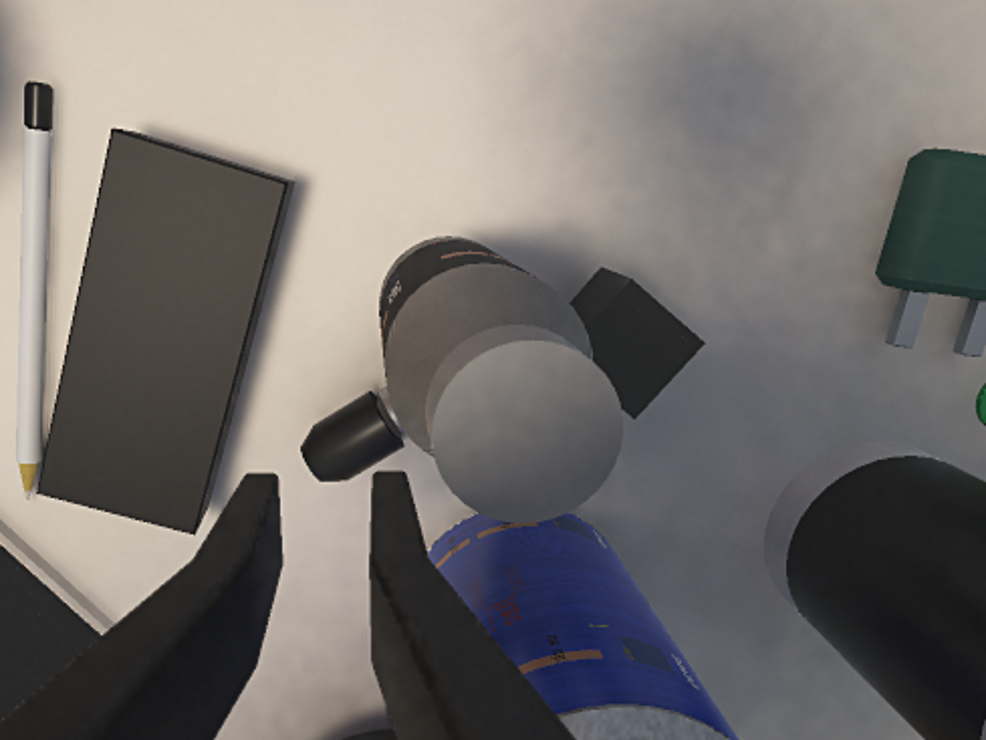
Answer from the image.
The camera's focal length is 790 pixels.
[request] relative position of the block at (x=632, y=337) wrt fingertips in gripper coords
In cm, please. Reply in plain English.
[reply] 7.8 centimeters to the right, 1.1 centimeters up and 9.3 centimeters forward in the hand's frame.
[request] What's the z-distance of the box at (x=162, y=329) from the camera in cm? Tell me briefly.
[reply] 22.0 centimeters.
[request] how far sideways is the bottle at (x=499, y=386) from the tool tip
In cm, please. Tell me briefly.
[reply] Estimate: 2.7 centimeters to the right.
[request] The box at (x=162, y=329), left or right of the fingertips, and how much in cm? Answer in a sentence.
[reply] My estimate is 5.2 centimeters to the left.
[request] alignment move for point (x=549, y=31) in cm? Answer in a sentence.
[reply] You'd go 5.7 centimeters to the right and 9.4 centimeters up.
